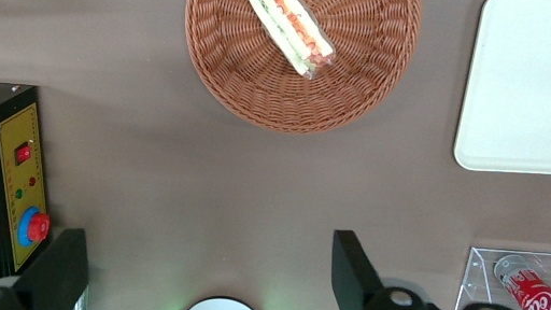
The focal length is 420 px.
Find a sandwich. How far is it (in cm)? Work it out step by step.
Position in the image: (288, 25)
Edge pixels: (270, 37), (306, 11)
Apparent size = √((306 − 270)² + (37 − 11)²) = 44 px
Actual size ≈ 5.1 cm
Depth = focal length × actual size ÷ apparent size = 420 × 5.1 ÷ 44 = 48.7 cm
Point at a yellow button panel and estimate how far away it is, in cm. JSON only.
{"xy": [14, 173], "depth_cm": 57.0}
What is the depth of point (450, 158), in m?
0.626
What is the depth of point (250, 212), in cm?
67.3
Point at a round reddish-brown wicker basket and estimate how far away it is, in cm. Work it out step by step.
Position in the image: (220, 58)
Edge pixels: (185, 15), (420, 15)
Apparent size = 420 − 185 = 235 px
Actual size ≈ 29.1 cm
Depth = focal length × actual size ÷ apparent size = 420 × 29.1 ÷ 235 = 52.0 cm
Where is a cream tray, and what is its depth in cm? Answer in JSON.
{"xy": [532, 82], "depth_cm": 58.3}
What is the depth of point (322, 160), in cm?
63.9
